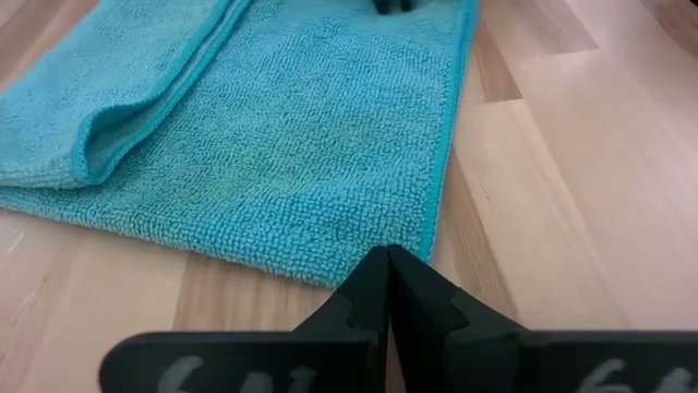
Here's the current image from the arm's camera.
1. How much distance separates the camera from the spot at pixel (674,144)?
Approximately 12.7 cm.
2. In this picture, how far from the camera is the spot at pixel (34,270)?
Around 12.2 cm.
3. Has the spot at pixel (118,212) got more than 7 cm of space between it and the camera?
yes
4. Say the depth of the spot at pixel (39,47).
The depth is 20.9 cm.
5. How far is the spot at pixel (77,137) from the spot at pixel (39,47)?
Estimated: 12.5 cm.
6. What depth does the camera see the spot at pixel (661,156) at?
I'd estimate 12.5 cm.
